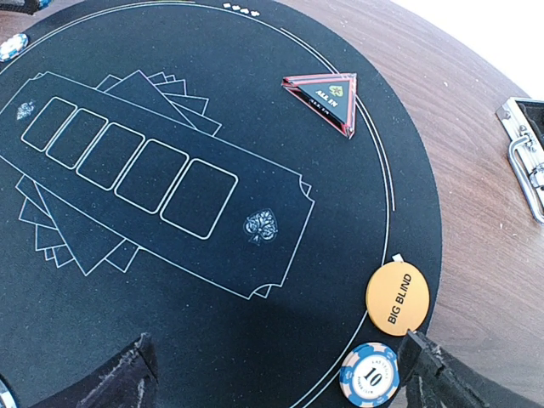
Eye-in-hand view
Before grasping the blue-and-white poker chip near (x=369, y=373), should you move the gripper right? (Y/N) Y
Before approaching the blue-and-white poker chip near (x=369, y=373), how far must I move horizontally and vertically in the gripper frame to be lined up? Right: 5.2 centimetres; down: 6.2 centimetres.
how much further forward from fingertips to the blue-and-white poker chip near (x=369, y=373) 2.8 centimetres.
